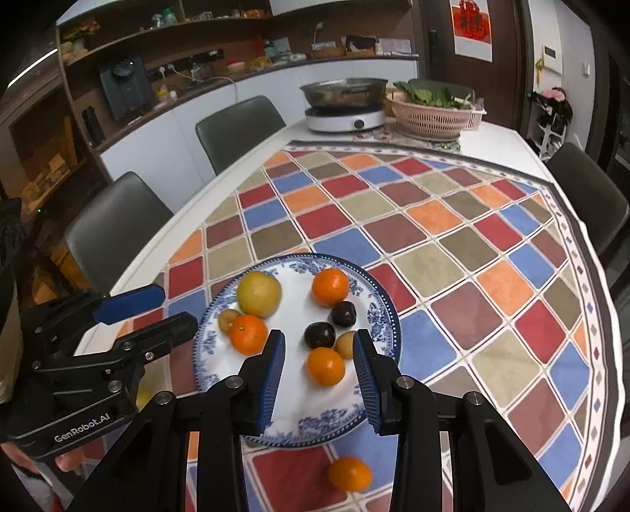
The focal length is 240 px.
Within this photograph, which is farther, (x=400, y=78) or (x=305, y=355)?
(x=400, y=78)

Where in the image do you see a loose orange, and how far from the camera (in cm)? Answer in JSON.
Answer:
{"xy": [349, 473], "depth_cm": 13.0}

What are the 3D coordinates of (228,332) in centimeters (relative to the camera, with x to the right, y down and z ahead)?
(-9.5, 6.4, 23.7)

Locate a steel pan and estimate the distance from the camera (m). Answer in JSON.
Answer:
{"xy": [344, 96], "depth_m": 0.498}

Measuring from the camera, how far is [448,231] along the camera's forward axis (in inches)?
11.94

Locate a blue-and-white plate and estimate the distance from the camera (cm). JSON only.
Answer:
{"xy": [213, 374], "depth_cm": 21.5}

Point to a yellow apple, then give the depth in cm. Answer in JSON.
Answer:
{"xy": [259, 294], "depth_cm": 23.5}

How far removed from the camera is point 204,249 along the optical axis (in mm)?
363

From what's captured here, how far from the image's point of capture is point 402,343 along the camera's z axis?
21.8cm

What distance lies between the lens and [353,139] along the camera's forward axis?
565mm

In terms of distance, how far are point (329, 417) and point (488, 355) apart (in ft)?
0.544

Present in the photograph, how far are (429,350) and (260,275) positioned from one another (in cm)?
18.3

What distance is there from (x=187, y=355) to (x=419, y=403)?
0.264m

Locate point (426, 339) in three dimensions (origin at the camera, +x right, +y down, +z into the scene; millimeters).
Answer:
(106, 67, 215)

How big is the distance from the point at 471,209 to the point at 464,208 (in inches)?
0.44

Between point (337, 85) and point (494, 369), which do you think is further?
point (337, 85)

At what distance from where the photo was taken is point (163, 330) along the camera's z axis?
0.107 meters

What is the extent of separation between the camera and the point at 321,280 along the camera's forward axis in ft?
0.792

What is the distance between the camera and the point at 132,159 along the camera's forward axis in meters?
0.657

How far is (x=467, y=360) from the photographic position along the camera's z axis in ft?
0.627

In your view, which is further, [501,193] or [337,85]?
[337,85]
